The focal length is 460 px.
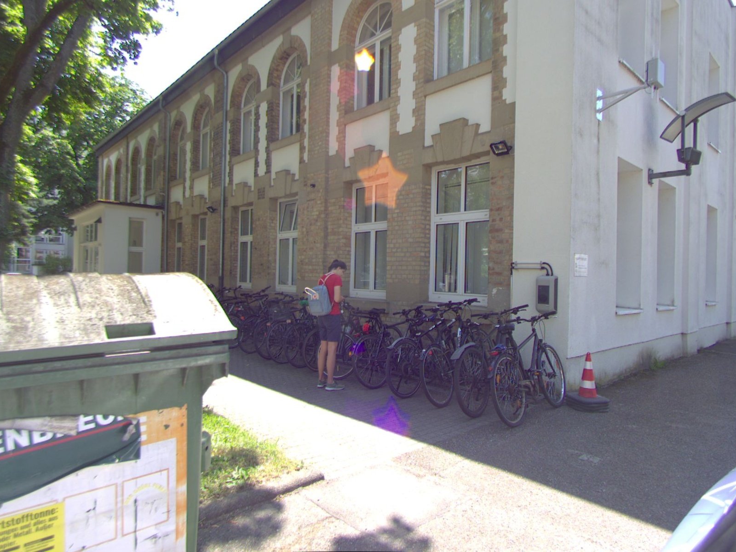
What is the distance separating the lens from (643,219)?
775 cm

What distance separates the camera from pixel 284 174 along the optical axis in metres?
10.7

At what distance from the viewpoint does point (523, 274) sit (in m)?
6.34

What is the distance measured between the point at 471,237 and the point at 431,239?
0.69 meters

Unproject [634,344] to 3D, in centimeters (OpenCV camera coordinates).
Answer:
(424, 105, 746)

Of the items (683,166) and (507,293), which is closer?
(507,293)

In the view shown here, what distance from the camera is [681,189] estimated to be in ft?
30.2

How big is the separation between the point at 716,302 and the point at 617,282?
5.32 m

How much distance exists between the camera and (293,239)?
1109cm

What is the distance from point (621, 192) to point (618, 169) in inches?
56.1

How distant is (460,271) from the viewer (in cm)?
753

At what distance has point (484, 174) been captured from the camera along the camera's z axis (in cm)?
770

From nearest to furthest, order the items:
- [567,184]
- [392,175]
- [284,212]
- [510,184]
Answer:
[567,184] → [510,184] → [392,175] → [284,212]

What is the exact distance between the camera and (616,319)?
6924mm

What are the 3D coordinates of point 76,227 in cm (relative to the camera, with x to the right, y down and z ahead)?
(-1242, -197, 1895)

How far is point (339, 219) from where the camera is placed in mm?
9363

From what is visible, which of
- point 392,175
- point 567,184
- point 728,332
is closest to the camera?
point 567,184

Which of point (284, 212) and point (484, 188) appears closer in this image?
point (484, 188)

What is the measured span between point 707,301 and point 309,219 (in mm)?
9258

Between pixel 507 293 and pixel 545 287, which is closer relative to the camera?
pixel 545 287

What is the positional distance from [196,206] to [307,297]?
1012 cm

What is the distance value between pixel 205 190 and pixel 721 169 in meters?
14.2

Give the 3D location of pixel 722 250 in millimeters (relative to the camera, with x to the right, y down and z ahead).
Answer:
(8873, -628, 11798)
